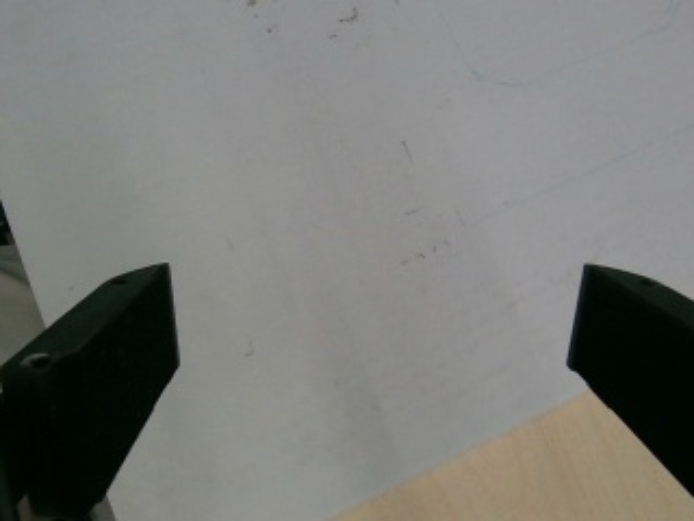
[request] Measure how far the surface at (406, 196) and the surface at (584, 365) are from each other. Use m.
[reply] 0.209
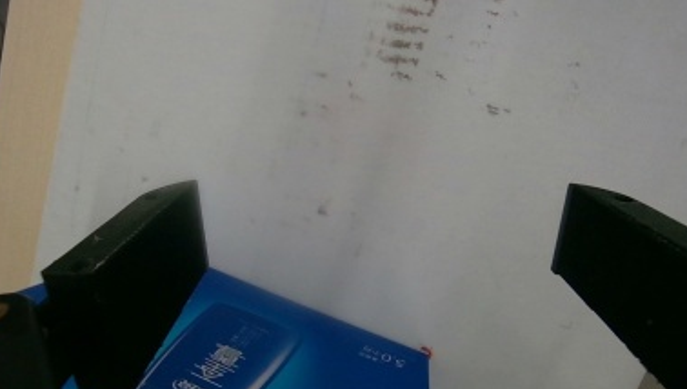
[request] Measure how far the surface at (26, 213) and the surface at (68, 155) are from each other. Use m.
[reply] 0.092
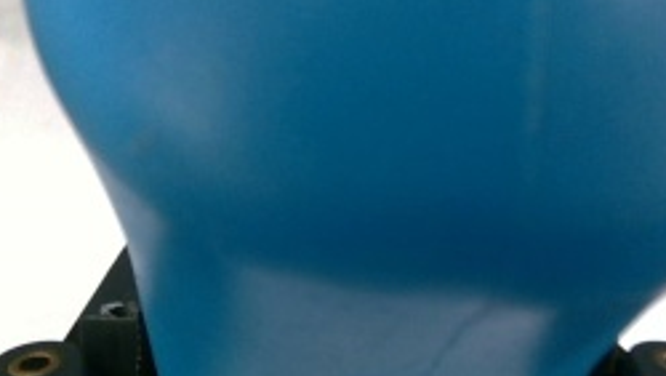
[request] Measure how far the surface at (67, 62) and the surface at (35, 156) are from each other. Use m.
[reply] 0.318
